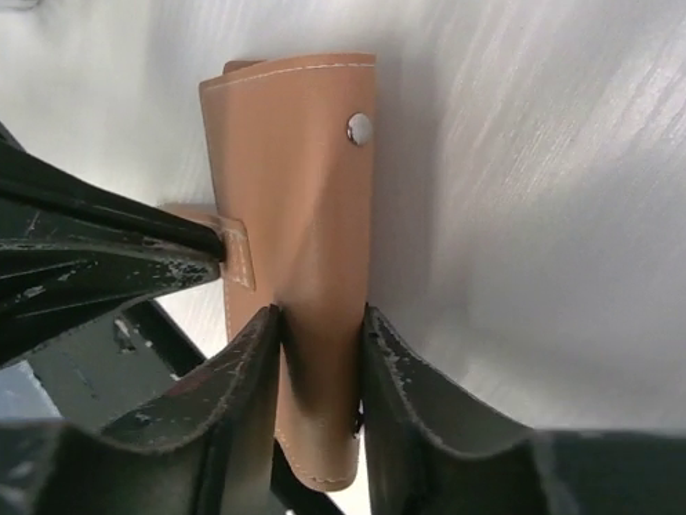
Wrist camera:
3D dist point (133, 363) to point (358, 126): 196 mm.
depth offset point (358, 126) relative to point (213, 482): 56 mm.
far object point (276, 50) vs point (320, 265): Point (276, 50).
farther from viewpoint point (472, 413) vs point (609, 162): Point (609, 162).
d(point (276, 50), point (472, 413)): 122 mm.
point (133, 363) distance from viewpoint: 260 mm.
